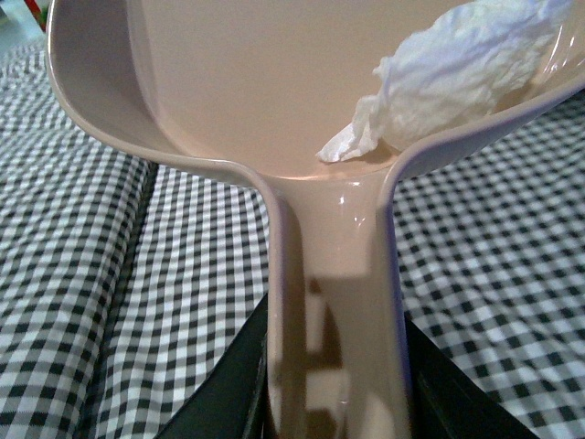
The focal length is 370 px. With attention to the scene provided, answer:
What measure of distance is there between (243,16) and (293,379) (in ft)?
0.591

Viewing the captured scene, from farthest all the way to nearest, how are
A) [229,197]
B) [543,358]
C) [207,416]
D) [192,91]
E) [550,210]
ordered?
[229,197], [550,210], [543,358], [192,91], [207,416]

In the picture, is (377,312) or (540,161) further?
(540,161)

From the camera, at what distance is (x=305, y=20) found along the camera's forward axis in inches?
7.03

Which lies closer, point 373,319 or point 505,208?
point 373,319

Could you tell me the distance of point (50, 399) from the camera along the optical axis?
301 mm

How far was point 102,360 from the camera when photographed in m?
0.377

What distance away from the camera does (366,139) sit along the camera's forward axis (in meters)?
0.143

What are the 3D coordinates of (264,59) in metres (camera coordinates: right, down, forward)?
(-0.014, -0.082, 0.181)

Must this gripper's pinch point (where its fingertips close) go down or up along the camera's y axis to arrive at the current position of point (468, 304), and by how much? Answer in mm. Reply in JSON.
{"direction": "down", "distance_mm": 56}

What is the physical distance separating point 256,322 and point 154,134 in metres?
0.122

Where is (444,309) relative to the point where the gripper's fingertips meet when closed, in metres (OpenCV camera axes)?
(0.139, 0.061, 0.252)

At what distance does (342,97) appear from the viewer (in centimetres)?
16.6

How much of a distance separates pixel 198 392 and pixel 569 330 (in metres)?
0.372

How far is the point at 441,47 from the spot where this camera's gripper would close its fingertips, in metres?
0.088

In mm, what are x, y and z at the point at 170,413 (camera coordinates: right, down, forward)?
(-112, 174, 334)

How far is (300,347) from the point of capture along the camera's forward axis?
0.081 meters

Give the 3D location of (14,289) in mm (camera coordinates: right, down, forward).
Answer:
(-289, 67, 375)

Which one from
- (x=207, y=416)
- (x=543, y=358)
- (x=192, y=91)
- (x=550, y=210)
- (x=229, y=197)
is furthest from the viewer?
(x=229, y=197)

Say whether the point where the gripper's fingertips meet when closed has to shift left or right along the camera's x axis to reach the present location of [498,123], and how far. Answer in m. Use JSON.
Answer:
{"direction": "right", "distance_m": 0.038}

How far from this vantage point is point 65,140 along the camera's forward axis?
0.612 metres

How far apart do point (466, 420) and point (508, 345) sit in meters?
0.304

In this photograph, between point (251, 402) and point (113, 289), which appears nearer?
point (251, 402)

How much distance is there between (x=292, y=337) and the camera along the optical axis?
0.078 meters

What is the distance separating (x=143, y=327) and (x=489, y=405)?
403 mm

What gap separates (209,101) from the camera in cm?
18.2

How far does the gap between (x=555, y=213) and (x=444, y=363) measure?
43.0 cm
